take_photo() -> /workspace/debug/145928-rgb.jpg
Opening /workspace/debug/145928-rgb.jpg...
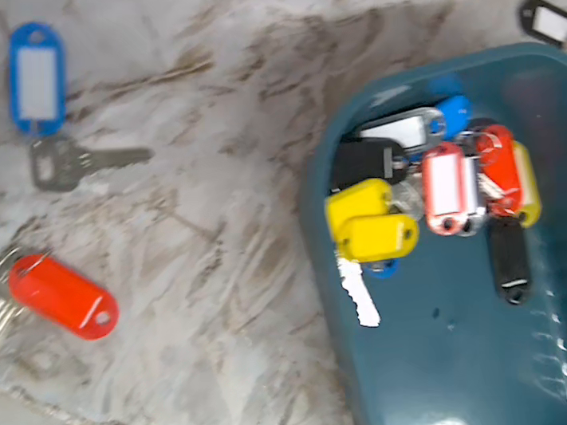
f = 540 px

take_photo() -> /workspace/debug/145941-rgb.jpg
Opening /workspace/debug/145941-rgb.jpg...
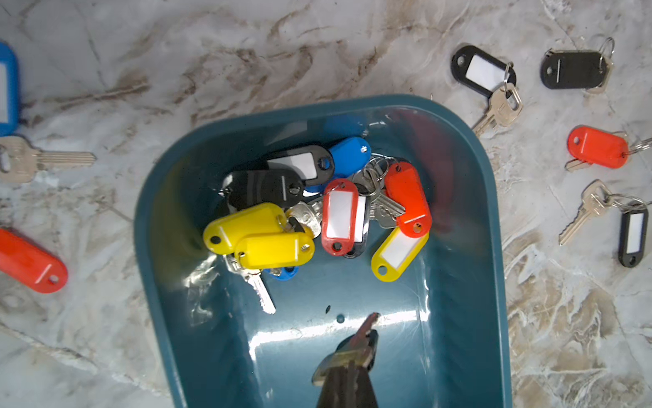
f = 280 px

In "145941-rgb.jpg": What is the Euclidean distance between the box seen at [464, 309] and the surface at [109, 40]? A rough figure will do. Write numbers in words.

Two hundred forty-nine millimetres

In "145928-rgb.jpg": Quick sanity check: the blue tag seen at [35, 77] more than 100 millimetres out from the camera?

Yes

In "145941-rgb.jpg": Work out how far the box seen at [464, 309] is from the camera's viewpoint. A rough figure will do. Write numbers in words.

One hundred fifty-six millimetres

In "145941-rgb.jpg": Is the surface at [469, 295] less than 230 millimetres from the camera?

Yes

